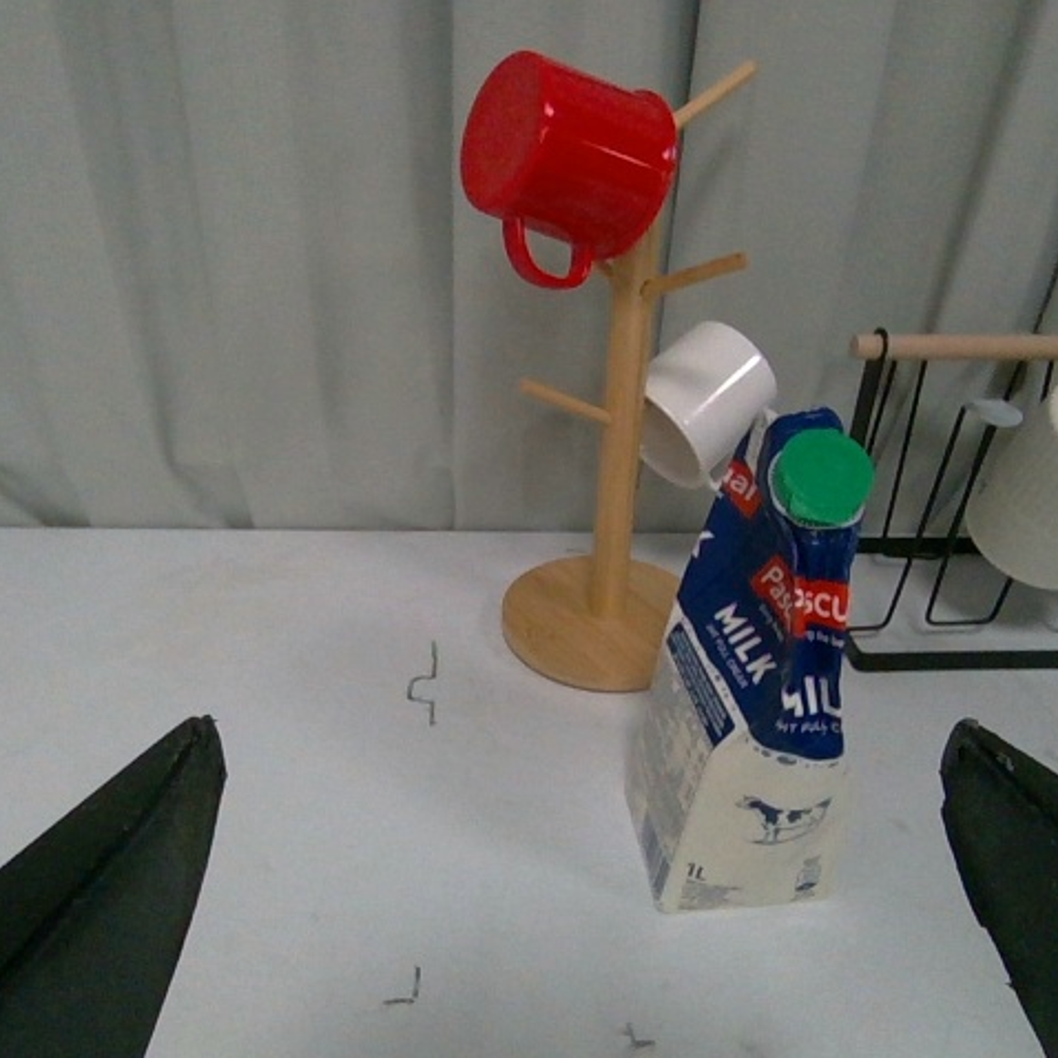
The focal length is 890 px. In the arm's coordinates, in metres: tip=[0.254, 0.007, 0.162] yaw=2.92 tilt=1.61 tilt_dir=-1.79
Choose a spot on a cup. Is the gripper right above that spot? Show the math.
Cup: pixel (565, 151)
Going straight down, the gripper lands: below the image
Offset right in the image ≈ 0.024 m
Offset up in the image ≈ 0.305 m
Image right, in the arm's axes = (cos(yaw), sin(yaw)) = (cos(2.92), sin(2.92)) = (-0.976, 0.220)
Image up, in the arm's axes = (-sin(yaw), cos(yaw)) = (-0.220, -0.976)
Move = offset right * image right + offset up * image up = 0.024 * (-0.976, 0.220) + 0.305 * (-0.220, -0.976) = (-0.091, -0.292) m
Goal = tip + move = (0.254, 0.007) + (-0.091, -0.292) = (0.163, -0.285) m
Length of the move = sqrt((-0.091)^2 + (-0.292)^2) = 0.306 m
Lined up (within 0.02 m)? 0.306 >= 0.02, so no
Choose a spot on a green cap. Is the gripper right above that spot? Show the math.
Green cap: pixel (822, 481)
Going straight down, the gripper lands: below the image
Offset right in the image ≈ 0.100 m
Offset up in the image ≈ 0.177 m
Image right, in the arm's axes = (cos(yaw), sin(yaw)) = (cos(2.92), sin(2.92)) = (-0.976, 0.220)
Image up, in the arm's axes = (-sin(yaw), cos(yaw)) = (-0.220, -0.976)
Move = offset right * image right + offset up * image up = 0.100 * (-0.976, 0.220) + 0.177 * (-0.220, -0.976) = (-0.137, -0.151) m
Goal = tip + move = (0.254, 0.007) + (-0.137, -0.151) = (0.117, -0.144) m
Length of the move = sqrt((-0.137)^2 + (-0.151)^2) = 0.204 m
Lined up (within 0.02 m)? 0.204 >= 0.02, so no
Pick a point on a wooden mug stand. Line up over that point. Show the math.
Wooden mug stand: pixel (585, 616)
Going straight down, the gripper lands: below the image
Offset right in the image ≈ 0.057 m
Offset up in the image ≈ 0.369 m
Image right, in the arm's axes = (cos(yaw), sin(yaw)) = (cos(2.92), sin(2.92)) = (-0.976, 0.220)
Image up, in the arm's axes = (-sin(yaw), cos(yaw)) = (-0.220, -0.976)
Move = offset right * image right + offset up * image up = 0.057 * (-0.976, 0.220) + 0.369 * (-0.220, -0.976) = (-0.137, -0.348) m
Goal = tip + move = (0.254, 0.007) + (-0.137, -0.348) = (0.117, -0.341) m
Length of the move = sqrt((-0.137)^2 + (-0.348)^2) = 0.374 m
Lined up before the move (within 0.02 m)? 0.374 >= 0.02, so no
